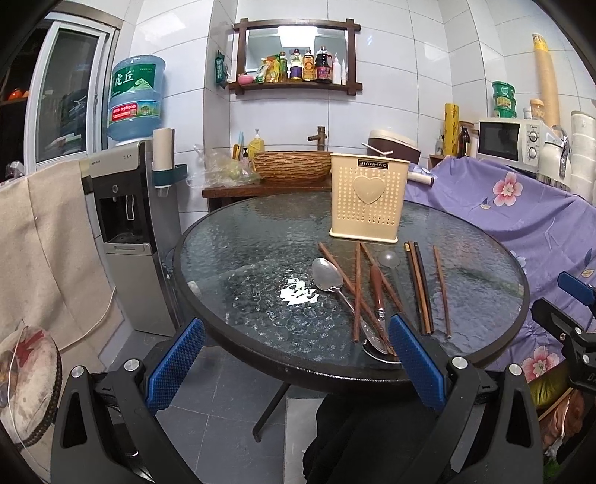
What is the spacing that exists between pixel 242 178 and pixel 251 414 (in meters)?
0.982

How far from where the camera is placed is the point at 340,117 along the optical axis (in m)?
1.188

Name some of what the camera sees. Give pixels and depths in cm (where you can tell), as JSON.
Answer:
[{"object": "round glass table", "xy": [261, 261]}, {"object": "metal spoon", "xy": [328, 277], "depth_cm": 27.9}, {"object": "water dispenser", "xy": [127, 209]}, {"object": "woven basin", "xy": [292, 166], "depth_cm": 91.7}, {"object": "wooden-handled utensil", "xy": [377, 289], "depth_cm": 25.8}, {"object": "cream perforated utensil holder", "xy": [367, 199], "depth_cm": 38.7}]

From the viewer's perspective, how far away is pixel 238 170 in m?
0.963

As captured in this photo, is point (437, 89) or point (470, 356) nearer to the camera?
point (470, 356)

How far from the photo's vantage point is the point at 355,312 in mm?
218

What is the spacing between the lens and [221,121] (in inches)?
42.00

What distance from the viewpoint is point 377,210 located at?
392 mm

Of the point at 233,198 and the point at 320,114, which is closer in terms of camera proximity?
the point at 233,198

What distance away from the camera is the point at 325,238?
433mm

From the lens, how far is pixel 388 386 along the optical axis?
15.4 centimetres

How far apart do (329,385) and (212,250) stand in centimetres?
30.2

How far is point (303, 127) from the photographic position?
1219 millimetres

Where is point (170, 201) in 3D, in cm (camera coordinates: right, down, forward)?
(-58.6, -22.3, 92.2)

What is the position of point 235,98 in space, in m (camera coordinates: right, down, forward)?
(-0.376, -0.922, 1.132)

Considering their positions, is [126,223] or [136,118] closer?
[136,118]

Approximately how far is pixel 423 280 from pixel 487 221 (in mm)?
671

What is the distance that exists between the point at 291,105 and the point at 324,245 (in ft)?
3.756
